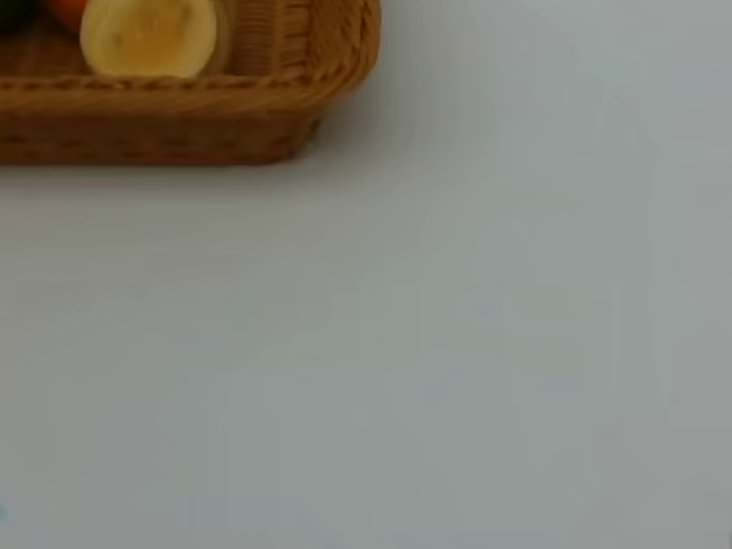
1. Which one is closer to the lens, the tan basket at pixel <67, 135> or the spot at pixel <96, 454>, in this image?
spot at pixel <96, 454>
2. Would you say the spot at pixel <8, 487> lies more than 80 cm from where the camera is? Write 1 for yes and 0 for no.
0
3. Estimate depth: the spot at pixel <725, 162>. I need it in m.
0.531
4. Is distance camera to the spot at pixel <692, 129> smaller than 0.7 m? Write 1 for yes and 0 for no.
1
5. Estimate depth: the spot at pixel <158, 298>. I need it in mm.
474
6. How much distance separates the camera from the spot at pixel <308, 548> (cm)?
39.7
